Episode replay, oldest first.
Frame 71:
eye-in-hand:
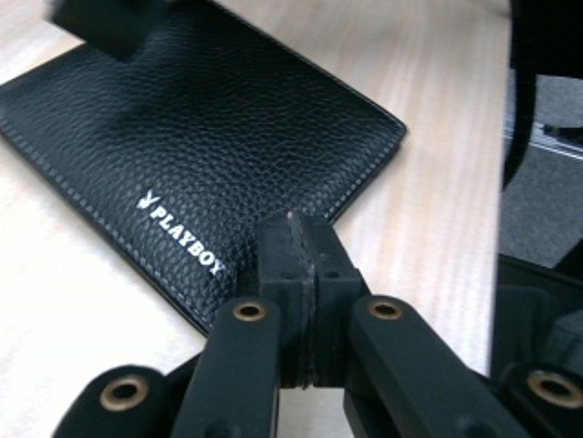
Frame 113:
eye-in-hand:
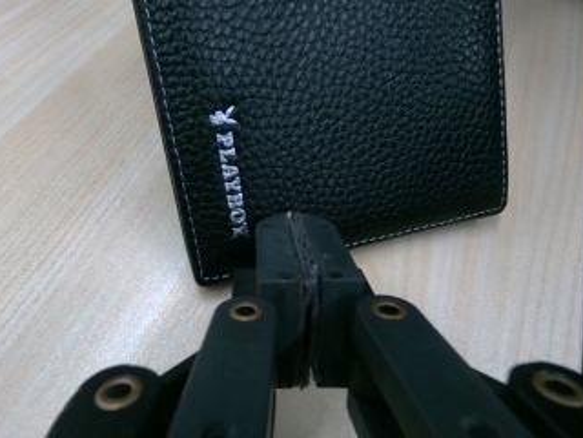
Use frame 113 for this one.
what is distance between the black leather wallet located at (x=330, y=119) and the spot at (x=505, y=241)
approx. 7.4 cm
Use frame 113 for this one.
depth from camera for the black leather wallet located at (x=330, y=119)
approx. 11.3 cm
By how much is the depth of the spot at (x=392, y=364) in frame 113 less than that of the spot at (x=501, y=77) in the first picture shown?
14.2 cm
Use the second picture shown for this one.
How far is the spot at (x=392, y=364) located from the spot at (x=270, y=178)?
approx. 5.8 cm
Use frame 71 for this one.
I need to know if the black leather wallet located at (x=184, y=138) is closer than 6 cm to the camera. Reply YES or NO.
NO
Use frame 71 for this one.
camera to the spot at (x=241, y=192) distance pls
approx. 12.1 cm
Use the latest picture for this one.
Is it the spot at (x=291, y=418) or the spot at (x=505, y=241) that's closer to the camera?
the spot at (x=291, y=418)
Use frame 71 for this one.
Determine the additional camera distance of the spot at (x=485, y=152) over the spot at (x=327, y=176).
approx. 2.9 cm
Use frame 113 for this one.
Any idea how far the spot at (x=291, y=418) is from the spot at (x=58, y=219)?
approx. 9.1 cm
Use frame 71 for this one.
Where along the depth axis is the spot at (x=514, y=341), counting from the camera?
approx. 24.1 cm
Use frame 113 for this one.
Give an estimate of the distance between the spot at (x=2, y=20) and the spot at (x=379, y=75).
approx. 17.0 cm
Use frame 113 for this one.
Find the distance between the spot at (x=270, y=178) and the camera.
approx. 10.1 cm
